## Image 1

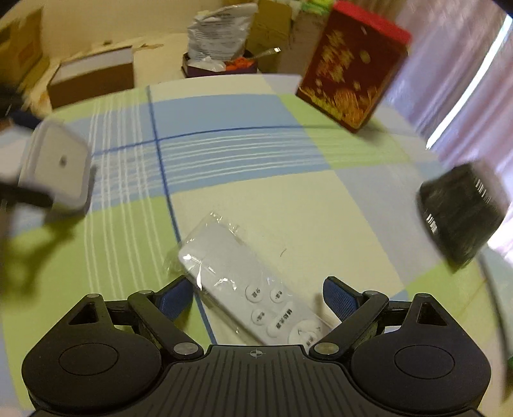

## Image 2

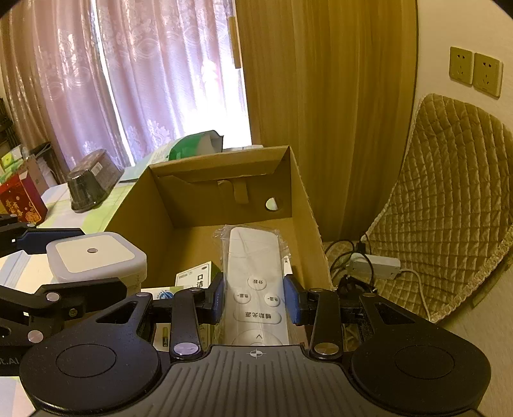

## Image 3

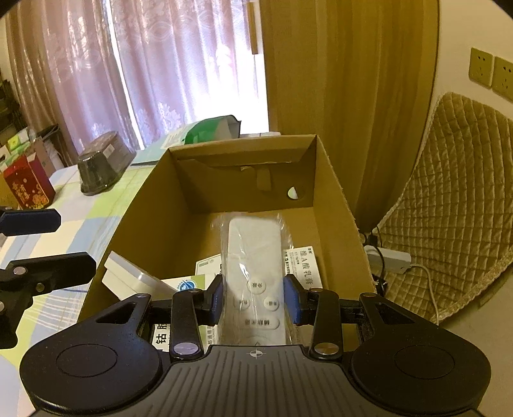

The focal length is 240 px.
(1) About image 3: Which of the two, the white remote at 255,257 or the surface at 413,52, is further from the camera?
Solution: The more distant is the surface at 413,52.
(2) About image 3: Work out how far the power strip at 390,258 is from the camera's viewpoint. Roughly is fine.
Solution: It's about 59cm away.
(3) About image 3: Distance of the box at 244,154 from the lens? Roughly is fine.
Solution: The box at 244,154 sits about 31cm away.
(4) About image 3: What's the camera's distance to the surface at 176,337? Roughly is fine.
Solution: Somewhere near 6cm.
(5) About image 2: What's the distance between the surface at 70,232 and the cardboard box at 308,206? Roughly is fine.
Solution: Best guess: 20cm.
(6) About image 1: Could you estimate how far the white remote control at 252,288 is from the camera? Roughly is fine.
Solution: It's roughly 12cm from the lens.
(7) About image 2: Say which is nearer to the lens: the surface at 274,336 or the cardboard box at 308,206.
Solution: The surface at 274,336 is the nearer one.
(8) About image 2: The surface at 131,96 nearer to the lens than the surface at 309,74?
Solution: no
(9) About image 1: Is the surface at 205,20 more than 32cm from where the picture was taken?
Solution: yes
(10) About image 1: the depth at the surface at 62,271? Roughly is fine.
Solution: Depth: 12cm.
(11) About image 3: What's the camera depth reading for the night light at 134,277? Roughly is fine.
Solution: That's 15cm.
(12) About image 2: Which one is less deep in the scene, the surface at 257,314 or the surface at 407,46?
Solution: It looks like the surface at 257,314 is nearer.
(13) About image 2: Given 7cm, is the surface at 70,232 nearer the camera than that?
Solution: no
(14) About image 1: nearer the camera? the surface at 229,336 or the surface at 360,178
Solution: It's the surface at 229,336.
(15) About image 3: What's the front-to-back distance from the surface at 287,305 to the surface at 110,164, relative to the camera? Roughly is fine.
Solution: 37cm, approximately.
